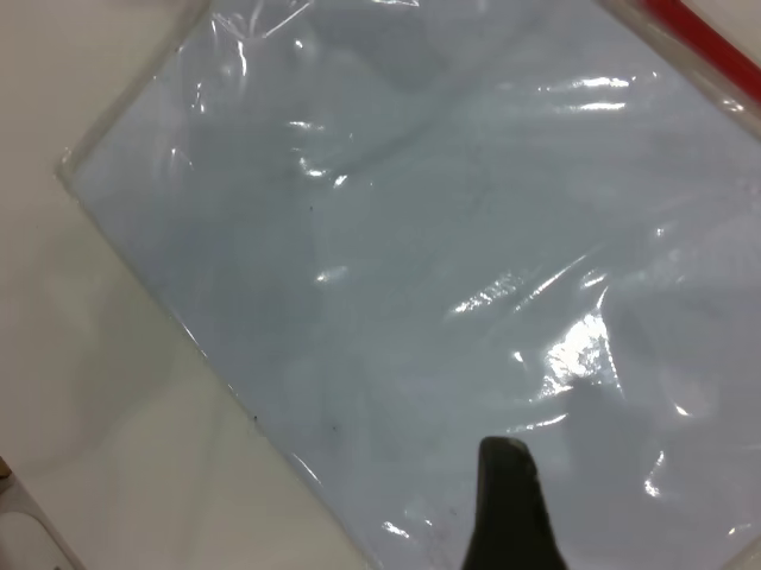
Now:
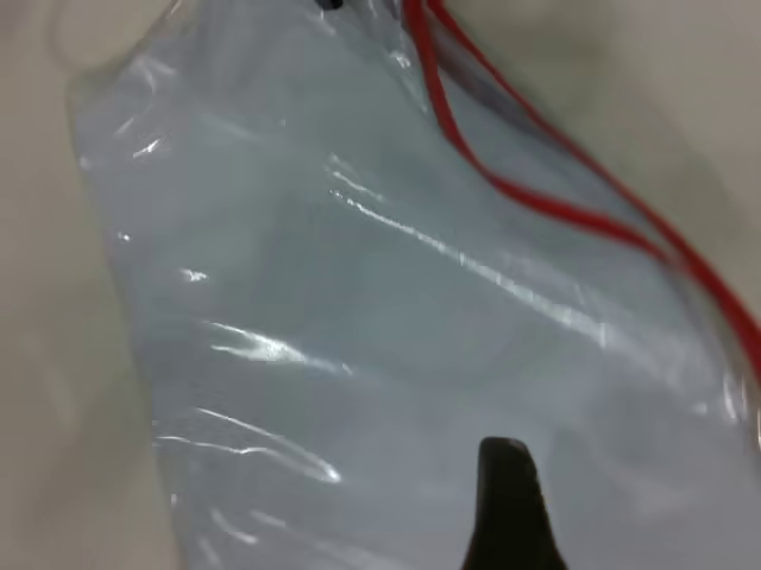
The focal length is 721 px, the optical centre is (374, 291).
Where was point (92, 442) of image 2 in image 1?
[128, 364]
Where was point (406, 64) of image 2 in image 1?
out of view
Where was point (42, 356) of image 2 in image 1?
[65, 296]
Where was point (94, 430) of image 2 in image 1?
[128, 353]
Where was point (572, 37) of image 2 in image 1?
out of view
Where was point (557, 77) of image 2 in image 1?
out of view
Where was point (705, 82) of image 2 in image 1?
out of view
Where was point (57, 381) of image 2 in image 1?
[84, 316]
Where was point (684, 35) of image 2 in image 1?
out of view
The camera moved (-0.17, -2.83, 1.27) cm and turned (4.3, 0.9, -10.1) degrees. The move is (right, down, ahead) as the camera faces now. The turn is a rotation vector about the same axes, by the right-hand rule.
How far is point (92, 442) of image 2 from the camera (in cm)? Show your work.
Match in image 1: (128, 364)
Lens distortion: small
Without the rotation = (128, 364) rotated by (-4.3, -0.9, 10.1) degrees = (99, 373)
Parallax in y = 373 - 442 = -69 px
Pixels from centre = 373 - 291 = 82 px
Depth = (focal length * move down - pixels from centre * move ahead) / parallax = (721 * (-2.83) - 82 * 1.27) / (-69) = (-2040.43 - 104.14) / (-69) = -2144.57 / (-69) = 31.1 cm
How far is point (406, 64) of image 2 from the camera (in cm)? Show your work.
Match in image 1: out of view, so can't triangulate
Depth by eye ≈ 31.2 cm
